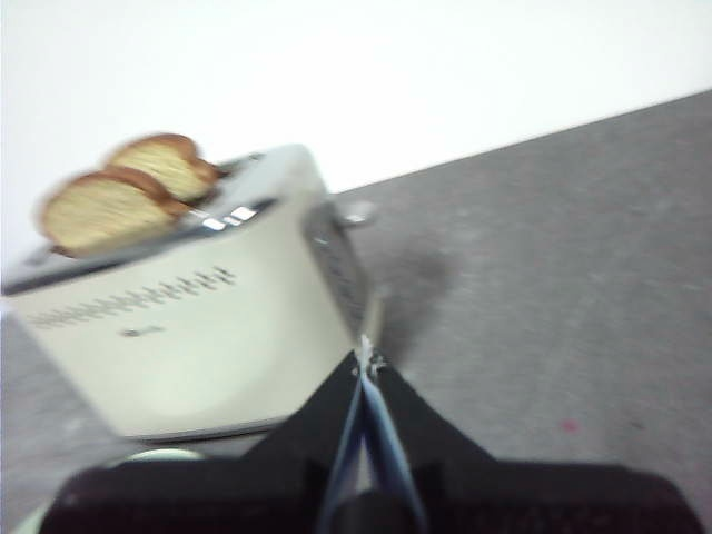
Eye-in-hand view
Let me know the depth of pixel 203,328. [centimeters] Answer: 34.2
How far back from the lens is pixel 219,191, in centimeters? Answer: 36.6
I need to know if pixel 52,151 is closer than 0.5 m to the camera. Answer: No
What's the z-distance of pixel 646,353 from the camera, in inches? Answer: 13.3
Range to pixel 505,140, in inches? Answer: 29.3
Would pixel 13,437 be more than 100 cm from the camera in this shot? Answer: No
